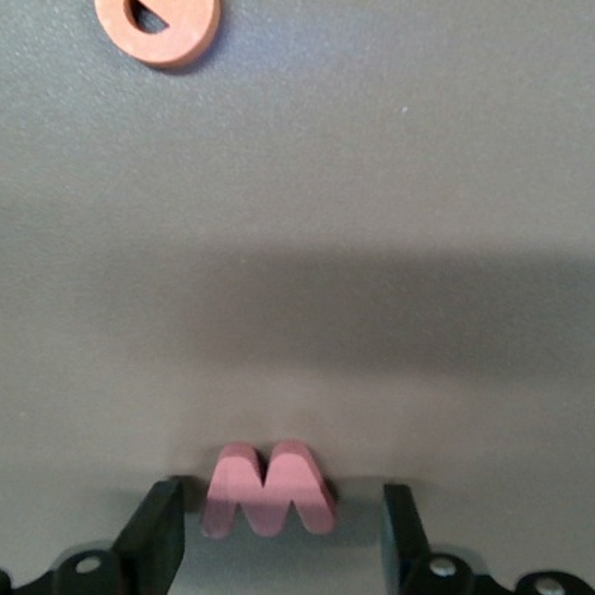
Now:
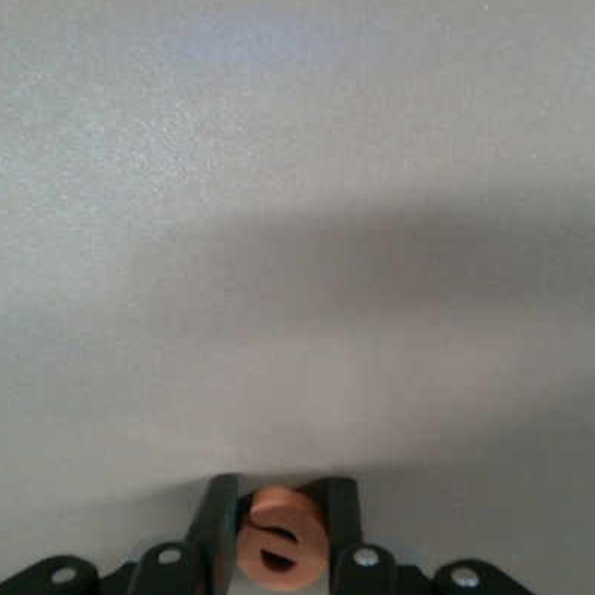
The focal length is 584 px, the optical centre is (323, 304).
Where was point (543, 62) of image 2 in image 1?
out of view
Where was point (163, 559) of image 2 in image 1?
on the gripper
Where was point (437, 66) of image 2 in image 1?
out of view
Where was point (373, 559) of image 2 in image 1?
on the gripper
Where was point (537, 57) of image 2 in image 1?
out of view
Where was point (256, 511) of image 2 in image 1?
moved
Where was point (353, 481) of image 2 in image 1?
on the gripper
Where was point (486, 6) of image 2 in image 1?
out of view
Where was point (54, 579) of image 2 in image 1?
on the gripper
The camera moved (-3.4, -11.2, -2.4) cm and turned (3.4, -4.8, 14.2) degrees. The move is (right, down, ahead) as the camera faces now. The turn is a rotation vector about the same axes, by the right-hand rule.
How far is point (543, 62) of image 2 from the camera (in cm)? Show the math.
Match in image 1: out of view, so can't triangulate
Depth by eye ≈ 13.9 cm
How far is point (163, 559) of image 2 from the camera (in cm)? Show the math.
Match in image 1: it moves with the camera, so can't triangulate
Depth by eye ≈ 11.5 cm
